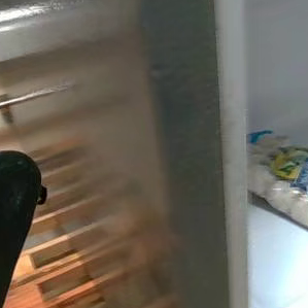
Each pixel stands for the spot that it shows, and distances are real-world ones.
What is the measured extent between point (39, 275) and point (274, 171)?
0.219m

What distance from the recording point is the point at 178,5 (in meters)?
0.119

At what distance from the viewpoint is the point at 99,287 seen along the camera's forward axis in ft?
1.107

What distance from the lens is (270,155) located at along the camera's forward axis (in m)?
0.381

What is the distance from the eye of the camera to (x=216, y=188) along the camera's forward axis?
14.4 cm

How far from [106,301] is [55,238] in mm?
104

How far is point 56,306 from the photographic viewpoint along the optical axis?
0.330 meters

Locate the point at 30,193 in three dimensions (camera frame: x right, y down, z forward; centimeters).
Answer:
(-2.8, 0.9, 9.4)

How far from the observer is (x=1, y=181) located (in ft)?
0.264

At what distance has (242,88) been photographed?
124 millimetres

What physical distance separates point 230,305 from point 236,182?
0.061 meters

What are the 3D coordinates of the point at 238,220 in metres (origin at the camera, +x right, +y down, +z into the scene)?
(0.030, 0.024, 0.150)

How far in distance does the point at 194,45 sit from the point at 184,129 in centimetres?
3.0

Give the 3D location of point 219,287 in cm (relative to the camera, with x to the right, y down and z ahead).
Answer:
(2.6, 5.4, 17.0)

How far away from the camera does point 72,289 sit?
1.138 ft

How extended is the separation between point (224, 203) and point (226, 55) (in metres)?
0.054

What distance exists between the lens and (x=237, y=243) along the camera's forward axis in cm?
15.6
